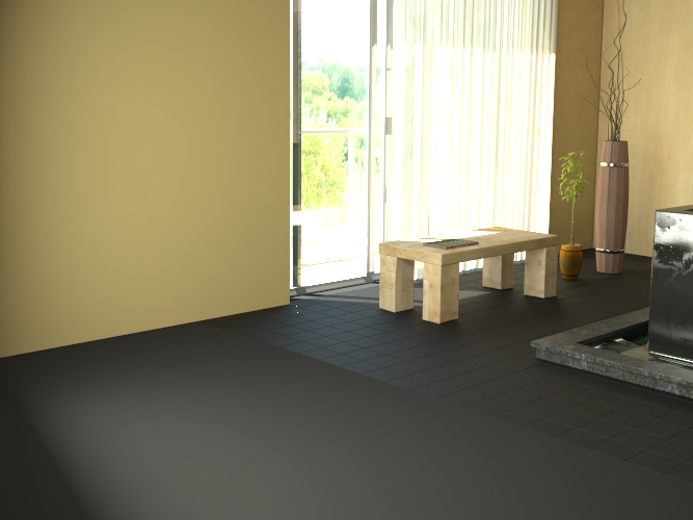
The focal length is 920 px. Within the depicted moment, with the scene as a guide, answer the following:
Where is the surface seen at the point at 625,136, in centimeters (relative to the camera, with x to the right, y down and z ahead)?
(232, -102, 745)

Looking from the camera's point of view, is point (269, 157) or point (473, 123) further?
point (473, 123)

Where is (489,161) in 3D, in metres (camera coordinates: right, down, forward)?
(1.05, -0.72, 6.69)

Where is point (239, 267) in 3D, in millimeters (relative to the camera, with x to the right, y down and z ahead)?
(-615, 43, 5403)

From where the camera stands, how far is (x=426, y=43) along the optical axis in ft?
20.1

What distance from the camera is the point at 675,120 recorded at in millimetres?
7095

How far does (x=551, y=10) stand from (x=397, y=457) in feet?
15.4

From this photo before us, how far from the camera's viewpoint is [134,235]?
194 inches

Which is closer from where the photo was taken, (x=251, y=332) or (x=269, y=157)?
(x=251, y=332)

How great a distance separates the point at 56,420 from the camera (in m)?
3.71

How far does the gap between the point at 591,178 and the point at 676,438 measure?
4.52 m

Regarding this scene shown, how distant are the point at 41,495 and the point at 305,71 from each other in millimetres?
3378

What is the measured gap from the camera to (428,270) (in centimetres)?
522

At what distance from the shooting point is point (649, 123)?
7270mm

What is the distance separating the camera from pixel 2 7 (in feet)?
14.2

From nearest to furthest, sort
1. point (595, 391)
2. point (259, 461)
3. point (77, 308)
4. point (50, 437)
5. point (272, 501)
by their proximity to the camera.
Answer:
1. point (272, 501)
2. point (259, 461)
3. point (50, 437)
4. point (595, 391)
5. point (77, 308)

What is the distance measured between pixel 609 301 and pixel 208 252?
2.53 meters

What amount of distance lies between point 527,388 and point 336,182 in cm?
240

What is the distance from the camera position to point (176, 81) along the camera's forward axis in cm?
496

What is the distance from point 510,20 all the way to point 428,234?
173 centimetres

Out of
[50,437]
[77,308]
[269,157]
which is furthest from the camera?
[269,157]

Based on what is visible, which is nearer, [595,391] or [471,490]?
[471,490]

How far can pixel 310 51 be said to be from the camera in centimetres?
573
